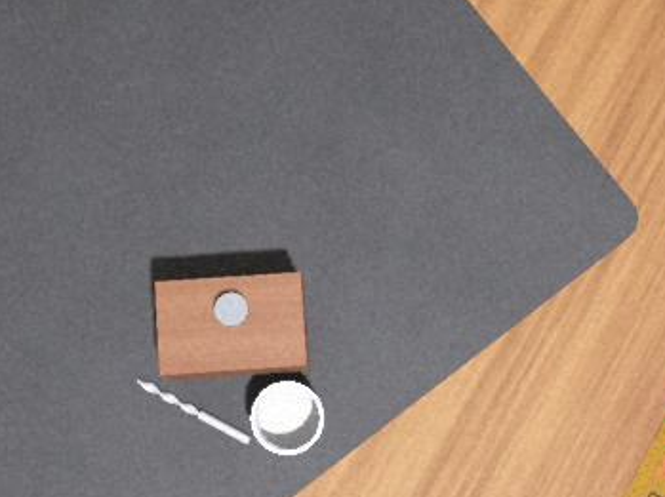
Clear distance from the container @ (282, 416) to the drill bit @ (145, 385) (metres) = 0.005
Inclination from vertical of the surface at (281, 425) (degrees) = 90
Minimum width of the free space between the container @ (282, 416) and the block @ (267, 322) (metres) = 0.006
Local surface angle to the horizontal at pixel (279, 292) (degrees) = 0
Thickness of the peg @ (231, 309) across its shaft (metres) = 0.017
